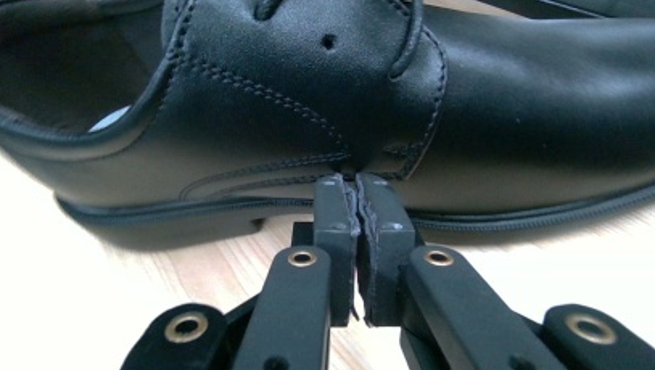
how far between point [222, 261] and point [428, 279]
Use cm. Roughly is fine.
12

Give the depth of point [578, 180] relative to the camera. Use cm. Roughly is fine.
12

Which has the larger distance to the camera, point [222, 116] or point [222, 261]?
point [222, 261]

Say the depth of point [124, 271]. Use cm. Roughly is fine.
17

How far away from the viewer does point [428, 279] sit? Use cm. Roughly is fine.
7

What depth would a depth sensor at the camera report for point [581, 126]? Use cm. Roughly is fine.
11

